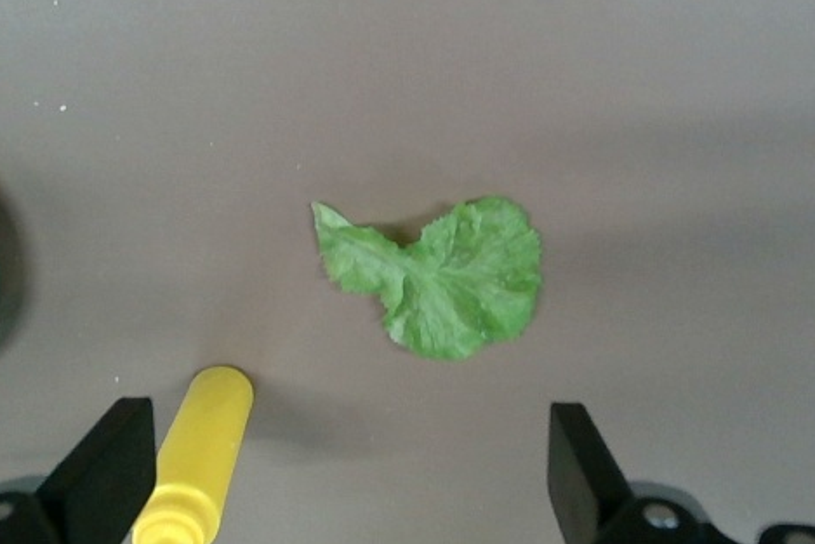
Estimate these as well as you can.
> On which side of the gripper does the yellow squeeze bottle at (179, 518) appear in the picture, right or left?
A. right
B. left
B. left
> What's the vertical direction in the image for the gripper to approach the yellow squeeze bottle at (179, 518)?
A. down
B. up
A. down
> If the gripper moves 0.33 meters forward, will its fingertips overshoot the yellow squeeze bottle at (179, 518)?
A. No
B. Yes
B. Yes
